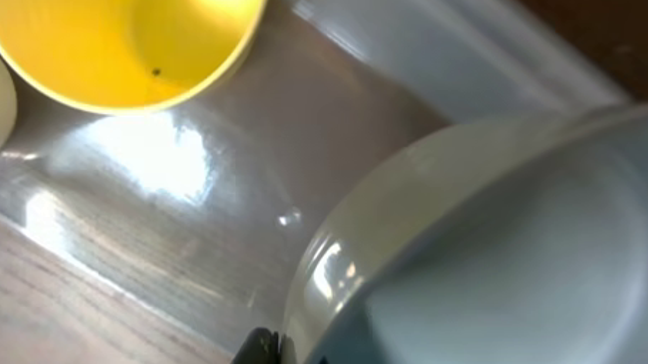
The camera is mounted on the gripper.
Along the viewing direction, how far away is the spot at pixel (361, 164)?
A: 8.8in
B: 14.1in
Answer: A
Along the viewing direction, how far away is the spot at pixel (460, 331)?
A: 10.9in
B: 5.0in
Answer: B
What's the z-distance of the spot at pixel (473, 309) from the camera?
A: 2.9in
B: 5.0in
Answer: B
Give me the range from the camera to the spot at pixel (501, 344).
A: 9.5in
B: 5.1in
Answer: B
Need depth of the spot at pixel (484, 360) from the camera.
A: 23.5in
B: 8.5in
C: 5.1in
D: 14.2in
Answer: C
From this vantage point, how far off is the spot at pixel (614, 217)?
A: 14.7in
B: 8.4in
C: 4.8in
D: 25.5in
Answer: C
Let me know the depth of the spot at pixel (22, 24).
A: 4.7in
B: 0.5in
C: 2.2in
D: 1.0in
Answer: A
